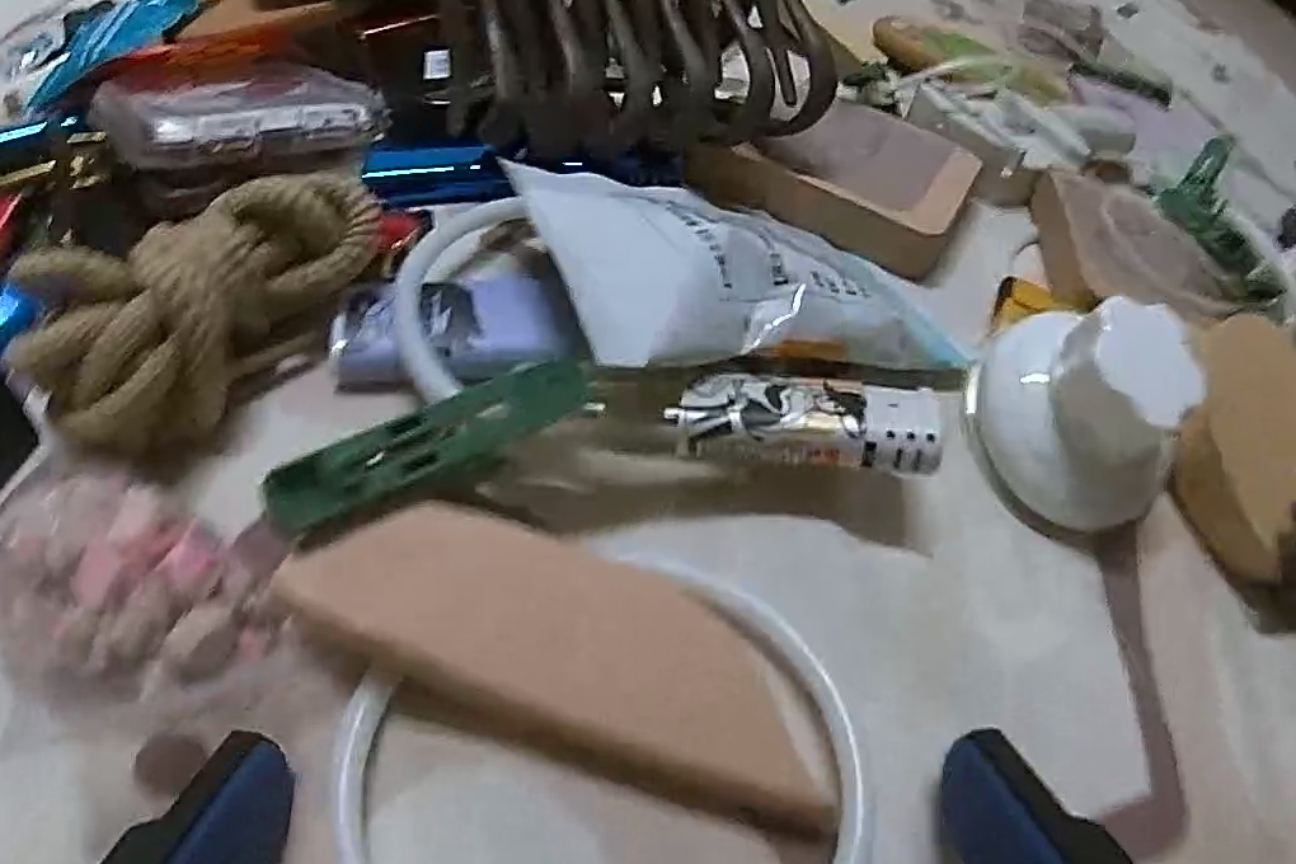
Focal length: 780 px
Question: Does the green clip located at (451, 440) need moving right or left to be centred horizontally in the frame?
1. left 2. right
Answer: 2

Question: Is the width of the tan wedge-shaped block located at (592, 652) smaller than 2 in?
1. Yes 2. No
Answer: 1

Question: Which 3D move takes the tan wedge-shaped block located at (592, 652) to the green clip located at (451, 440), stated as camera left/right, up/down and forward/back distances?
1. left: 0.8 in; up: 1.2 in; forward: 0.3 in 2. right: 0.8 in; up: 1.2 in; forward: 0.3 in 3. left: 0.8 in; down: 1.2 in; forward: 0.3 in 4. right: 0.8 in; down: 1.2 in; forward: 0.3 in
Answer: 1

